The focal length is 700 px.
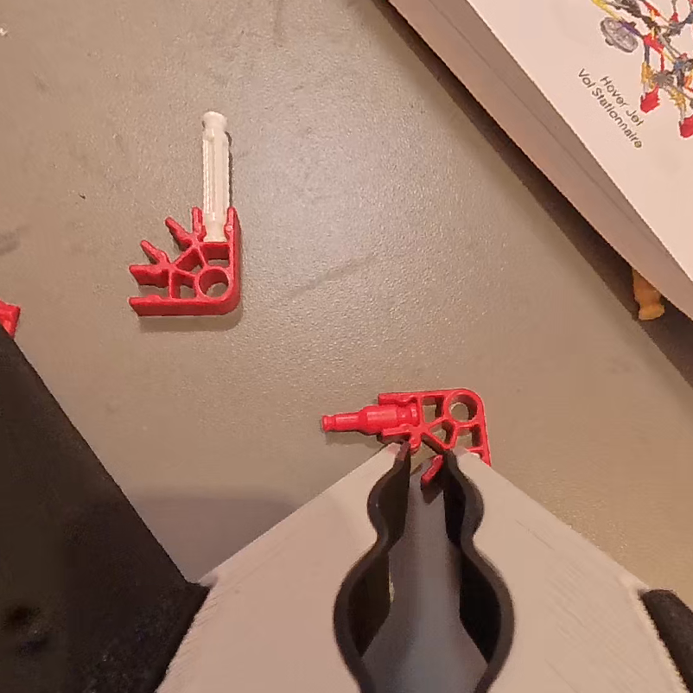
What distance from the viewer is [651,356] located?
0.167 metres

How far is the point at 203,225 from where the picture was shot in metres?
0.179

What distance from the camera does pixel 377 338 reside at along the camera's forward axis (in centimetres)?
17.2

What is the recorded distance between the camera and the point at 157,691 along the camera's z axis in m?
0.075

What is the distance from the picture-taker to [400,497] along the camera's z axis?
125mm

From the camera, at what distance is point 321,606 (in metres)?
0.087
